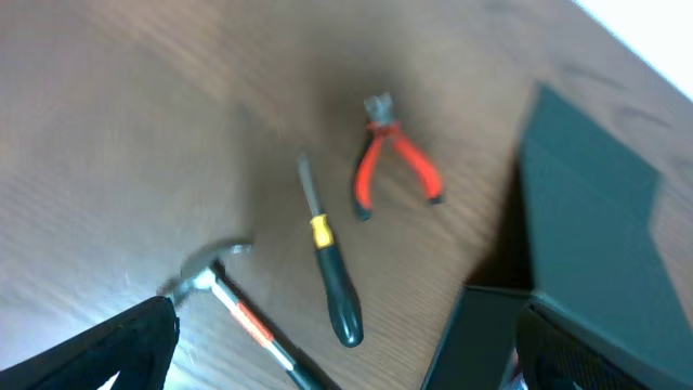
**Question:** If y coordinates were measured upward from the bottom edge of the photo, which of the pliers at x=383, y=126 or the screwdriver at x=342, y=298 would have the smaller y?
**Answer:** the screwdriver

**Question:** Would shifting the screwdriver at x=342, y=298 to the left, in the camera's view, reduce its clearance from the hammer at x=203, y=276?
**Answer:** yes

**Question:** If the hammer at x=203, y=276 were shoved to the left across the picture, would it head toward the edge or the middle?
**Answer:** the edge

